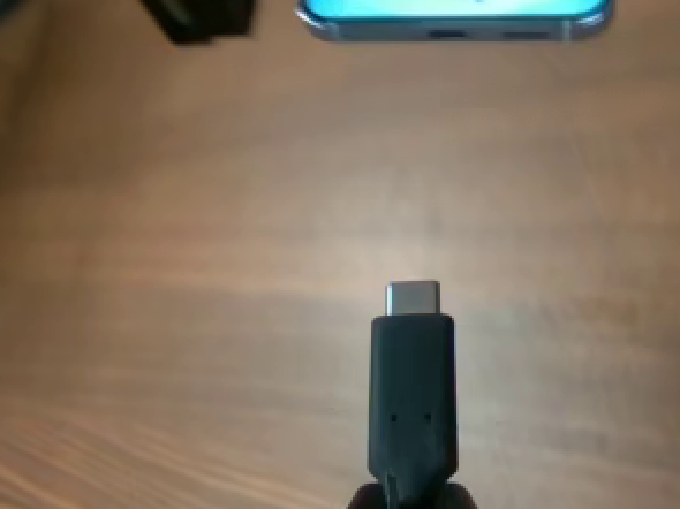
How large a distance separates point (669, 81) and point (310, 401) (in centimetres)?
32.0

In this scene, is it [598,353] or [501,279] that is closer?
[598,353]

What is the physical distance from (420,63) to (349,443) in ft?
0.95

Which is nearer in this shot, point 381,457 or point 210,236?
point 381,457

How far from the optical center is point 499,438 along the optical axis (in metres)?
0.44

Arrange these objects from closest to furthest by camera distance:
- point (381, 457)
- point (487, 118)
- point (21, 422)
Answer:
point (381, 457), point (487, 118), point (21, 422)

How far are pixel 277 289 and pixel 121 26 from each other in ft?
1.52

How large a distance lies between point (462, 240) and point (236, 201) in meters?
0.23

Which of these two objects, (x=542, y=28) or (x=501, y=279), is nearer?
(x=542, y=28)

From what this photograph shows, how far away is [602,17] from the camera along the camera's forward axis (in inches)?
5.94

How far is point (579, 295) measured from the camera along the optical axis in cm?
43.3

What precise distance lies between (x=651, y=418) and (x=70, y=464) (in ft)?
1.65

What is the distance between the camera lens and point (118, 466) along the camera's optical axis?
636 millimetres

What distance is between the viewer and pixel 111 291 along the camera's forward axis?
72.3cm

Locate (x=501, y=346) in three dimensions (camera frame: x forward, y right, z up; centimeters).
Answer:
(45.4, 10.0, -5.7)

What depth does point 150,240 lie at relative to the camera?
28.02 inches

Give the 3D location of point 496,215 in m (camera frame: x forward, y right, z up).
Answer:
(0.488, 0.104, 0.026)

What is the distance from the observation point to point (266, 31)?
0.71 meters

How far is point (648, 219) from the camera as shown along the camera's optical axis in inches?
16.60

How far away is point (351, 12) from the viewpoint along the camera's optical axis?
16.7 centimetres

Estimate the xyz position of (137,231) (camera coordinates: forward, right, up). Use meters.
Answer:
(0.729, -0.189, 0.022)

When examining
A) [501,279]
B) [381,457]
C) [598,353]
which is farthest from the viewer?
[501,279]

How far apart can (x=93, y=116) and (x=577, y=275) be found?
0.61 metres
